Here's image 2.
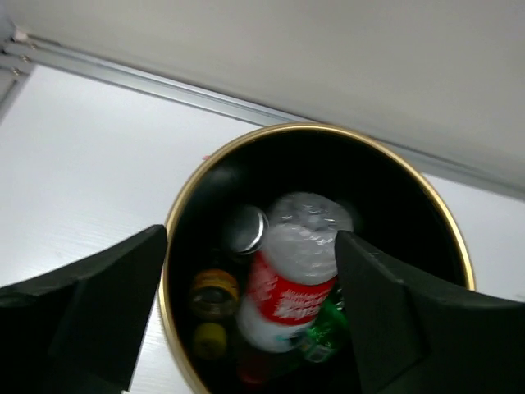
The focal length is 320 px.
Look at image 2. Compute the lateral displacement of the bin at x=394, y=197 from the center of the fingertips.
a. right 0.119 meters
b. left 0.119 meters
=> a. right 0.119 meters
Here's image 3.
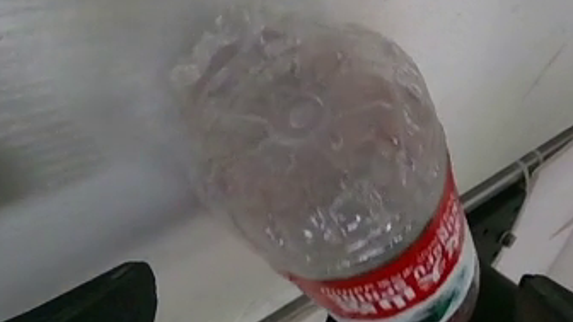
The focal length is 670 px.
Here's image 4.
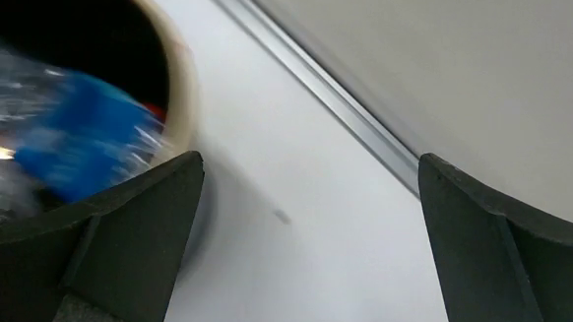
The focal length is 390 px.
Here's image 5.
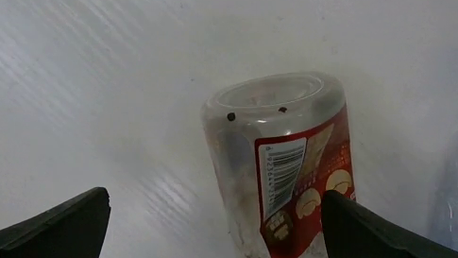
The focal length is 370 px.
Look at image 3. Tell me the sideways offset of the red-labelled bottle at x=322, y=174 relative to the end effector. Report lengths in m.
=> Left 0.002 meters
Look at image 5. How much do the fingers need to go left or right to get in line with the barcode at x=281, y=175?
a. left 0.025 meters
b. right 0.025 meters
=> b. right 0.025 meters
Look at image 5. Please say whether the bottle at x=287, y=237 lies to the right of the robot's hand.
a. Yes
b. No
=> a. Yes
